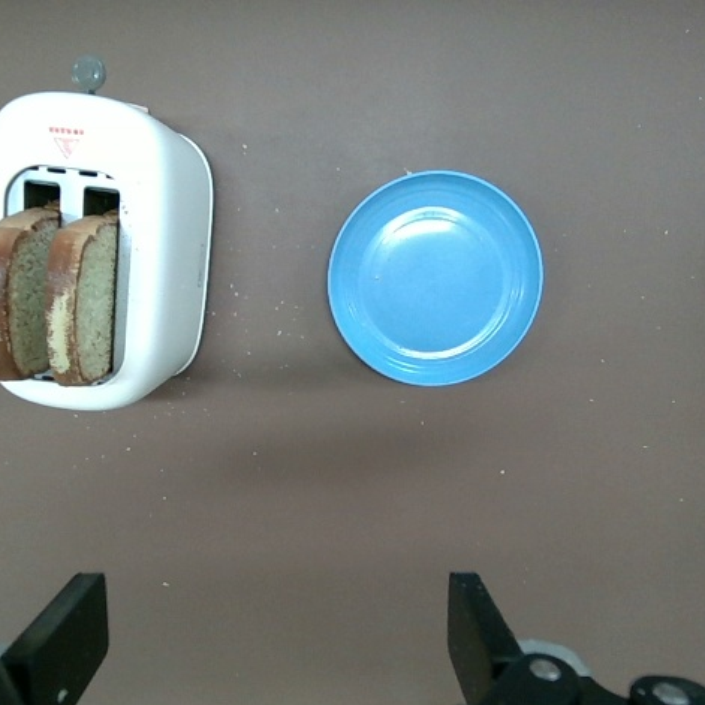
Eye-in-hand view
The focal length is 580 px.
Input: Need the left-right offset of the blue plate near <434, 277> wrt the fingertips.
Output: right by 4.8 inches
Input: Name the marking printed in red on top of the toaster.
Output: A triangle with a line of small characters
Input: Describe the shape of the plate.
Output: The plate is round with a raised rim.
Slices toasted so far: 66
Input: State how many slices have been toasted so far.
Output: 66 slices
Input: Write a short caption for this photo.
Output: Toaster with bread beside a blue plate
